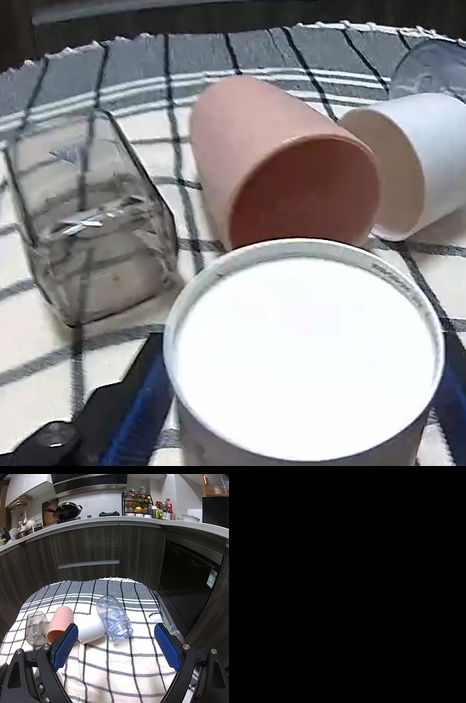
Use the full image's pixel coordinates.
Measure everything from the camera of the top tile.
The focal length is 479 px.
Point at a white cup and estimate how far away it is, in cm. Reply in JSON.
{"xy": [423, 164], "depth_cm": 20.3}
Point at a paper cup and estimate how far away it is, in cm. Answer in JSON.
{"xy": [301, 423], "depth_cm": 7.2}
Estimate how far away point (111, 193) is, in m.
0.180
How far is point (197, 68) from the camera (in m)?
0.405
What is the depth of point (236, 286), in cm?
9.7
